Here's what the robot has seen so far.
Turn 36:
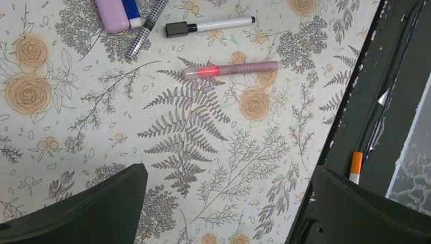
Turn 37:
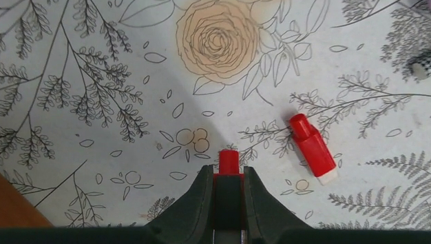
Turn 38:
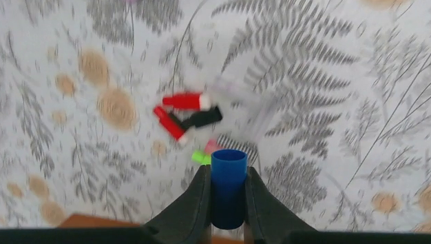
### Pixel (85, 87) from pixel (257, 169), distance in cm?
Approximately 17.4 centimetres.

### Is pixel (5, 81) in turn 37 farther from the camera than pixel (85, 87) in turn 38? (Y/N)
N.

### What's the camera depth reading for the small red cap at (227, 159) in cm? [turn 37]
Approximately 13.1 centimetres.

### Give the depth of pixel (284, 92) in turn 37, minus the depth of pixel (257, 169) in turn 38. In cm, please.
-11.0 centimetres.

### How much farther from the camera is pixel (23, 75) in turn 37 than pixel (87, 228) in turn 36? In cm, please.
5.3 centimetres.

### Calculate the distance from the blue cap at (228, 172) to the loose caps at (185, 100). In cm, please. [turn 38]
Approximately 13.1 centimetres.

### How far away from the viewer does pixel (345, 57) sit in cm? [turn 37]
Approximately 14.5 centimetres.

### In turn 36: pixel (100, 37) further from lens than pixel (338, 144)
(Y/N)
N.

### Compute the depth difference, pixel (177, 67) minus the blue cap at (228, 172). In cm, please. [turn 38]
Approximately 12.5 centimetres.

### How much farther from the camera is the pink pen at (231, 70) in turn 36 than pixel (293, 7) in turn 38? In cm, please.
13.6 centimetres.

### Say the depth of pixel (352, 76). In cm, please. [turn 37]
Approximately 14.8 centimetres.

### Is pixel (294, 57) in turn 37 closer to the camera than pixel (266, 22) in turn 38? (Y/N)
Y.

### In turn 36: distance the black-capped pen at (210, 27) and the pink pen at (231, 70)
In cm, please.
Approximately 5.3 centimetres.

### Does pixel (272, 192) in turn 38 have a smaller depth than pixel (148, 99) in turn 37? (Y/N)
N.

